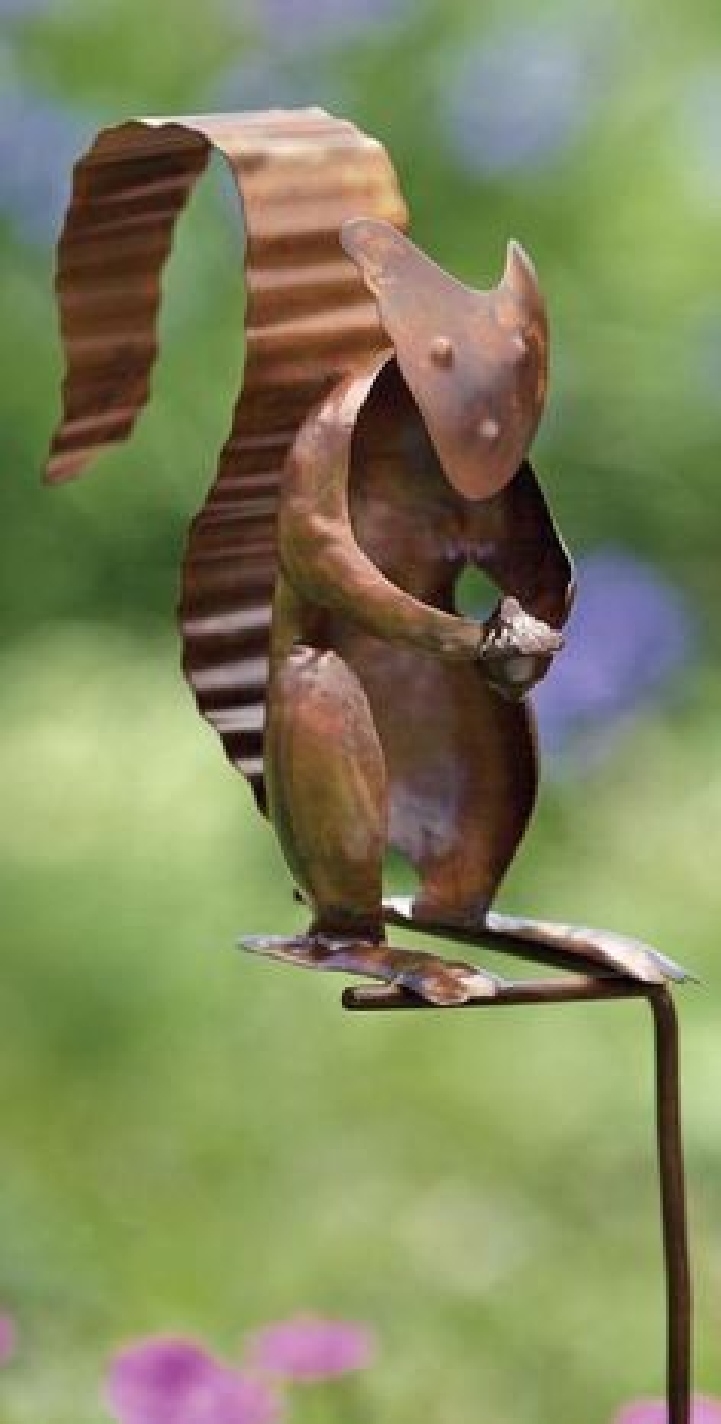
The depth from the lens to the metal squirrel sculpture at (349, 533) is 104 centimetres.
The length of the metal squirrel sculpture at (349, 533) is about 23 centimetres.
